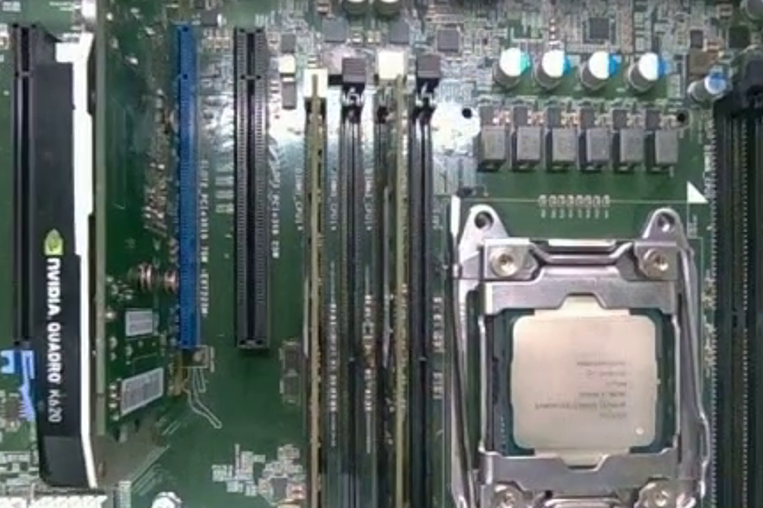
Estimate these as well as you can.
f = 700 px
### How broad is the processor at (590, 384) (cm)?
Probably around 4 cm.

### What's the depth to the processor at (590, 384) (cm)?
Approximately 20 cm.

